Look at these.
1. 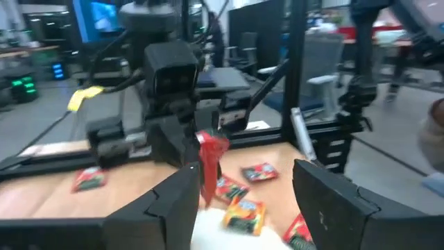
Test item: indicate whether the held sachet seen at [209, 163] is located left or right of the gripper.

left

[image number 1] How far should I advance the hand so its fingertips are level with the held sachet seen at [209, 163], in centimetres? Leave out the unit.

6.4

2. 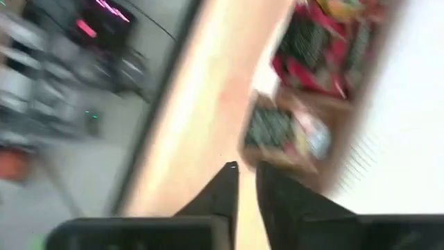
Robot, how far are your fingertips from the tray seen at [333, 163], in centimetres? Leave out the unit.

14.4

